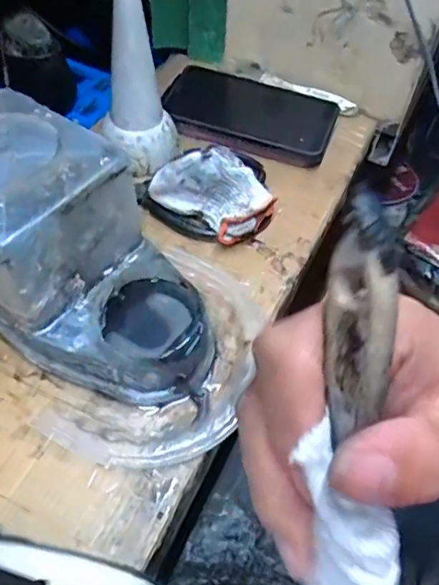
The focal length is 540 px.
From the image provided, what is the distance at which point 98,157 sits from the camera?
312mm

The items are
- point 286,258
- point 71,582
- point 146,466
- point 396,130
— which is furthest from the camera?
point 396,130

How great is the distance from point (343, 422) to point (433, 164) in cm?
111.2

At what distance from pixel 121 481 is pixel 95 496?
1.6 cm

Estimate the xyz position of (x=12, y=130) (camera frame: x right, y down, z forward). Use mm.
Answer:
(-122, -96, 324)

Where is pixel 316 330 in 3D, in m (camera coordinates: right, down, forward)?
(0.027, 0.010, 0.149)

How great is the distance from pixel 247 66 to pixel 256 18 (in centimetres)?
5.2

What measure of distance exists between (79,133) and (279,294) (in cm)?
17.8

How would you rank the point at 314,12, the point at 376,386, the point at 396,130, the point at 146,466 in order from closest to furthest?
the point at 376,386 < the point at 146,466 < the point at 314,12 < the point at 396,130

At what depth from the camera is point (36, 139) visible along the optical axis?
1.042 feet

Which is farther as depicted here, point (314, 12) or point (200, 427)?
point (314, 12)

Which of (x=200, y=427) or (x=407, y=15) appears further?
(x=407, y=15)

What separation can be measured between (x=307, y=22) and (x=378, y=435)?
0.463 meters

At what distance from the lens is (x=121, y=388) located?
0.339m

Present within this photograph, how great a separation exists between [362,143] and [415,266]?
231 mm

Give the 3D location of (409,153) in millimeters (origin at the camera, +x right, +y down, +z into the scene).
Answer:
(400, -293, 1118)

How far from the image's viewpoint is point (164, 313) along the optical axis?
0.355 m

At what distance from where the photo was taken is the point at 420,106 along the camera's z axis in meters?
0.945

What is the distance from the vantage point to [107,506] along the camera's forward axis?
310 millimetres

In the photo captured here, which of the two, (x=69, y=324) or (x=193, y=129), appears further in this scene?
(x=193, y=129)

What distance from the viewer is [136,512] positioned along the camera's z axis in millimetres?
309

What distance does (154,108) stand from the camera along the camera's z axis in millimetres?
438

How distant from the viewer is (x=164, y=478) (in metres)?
0.319
